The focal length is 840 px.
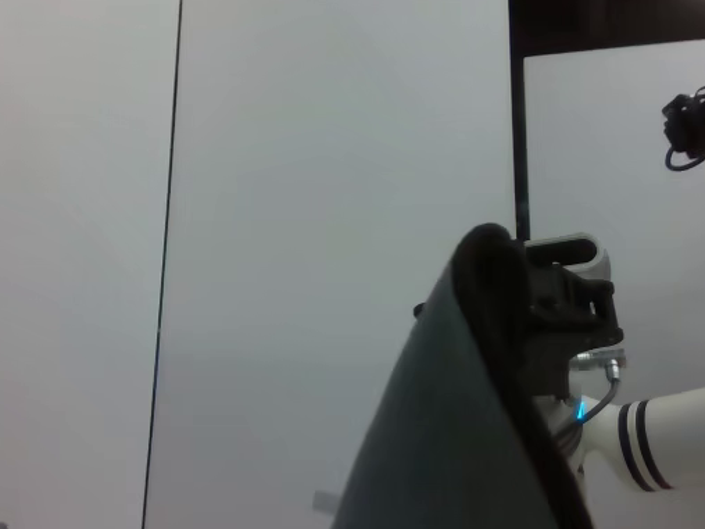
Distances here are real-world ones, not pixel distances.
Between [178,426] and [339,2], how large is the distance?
0.54m

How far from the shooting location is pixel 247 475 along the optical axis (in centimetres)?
91.2

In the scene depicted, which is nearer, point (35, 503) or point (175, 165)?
point (35, 503)

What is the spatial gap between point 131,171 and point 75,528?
1.227 feet

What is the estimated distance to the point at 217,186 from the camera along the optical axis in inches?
38.84

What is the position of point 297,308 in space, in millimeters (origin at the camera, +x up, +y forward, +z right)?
(-50, 949, -62)

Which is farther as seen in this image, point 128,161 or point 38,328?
point 128,161

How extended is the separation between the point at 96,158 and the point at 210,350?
245 mm

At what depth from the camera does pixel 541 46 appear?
16.222 ft

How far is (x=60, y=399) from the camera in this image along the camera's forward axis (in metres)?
0.80

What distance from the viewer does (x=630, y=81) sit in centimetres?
161.0

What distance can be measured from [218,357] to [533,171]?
86.5 cm

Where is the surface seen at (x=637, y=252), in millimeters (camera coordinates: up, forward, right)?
(22, 1520, 501)

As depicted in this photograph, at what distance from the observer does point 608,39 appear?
15.660 ft

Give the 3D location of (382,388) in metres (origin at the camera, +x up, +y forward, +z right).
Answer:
(-0.135, 0.925, 0.032)

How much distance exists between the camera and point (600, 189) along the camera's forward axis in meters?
1.56

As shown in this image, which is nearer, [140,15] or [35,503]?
[35,503]

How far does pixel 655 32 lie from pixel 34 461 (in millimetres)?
4708

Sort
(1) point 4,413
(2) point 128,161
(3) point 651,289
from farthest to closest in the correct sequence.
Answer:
1. (3) point 651,289
2. (2) point 128,161
3. (1) point 4,413

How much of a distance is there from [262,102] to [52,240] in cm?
33.7

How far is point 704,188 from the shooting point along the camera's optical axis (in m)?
1.53

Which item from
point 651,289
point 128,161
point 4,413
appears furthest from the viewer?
point 651,289

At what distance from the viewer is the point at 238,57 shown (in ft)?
3.35
